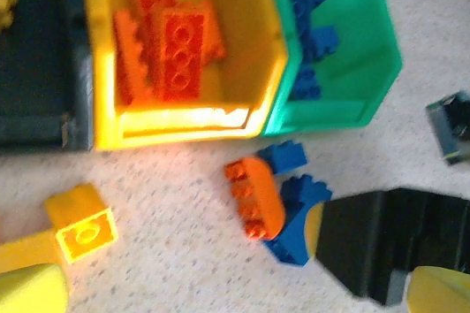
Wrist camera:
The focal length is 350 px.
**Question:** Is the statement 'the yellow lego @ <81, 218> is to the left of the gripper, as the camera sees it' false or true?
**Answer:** true

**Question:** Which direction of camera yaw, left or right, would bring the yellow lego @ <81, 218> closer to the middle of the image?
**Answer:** left

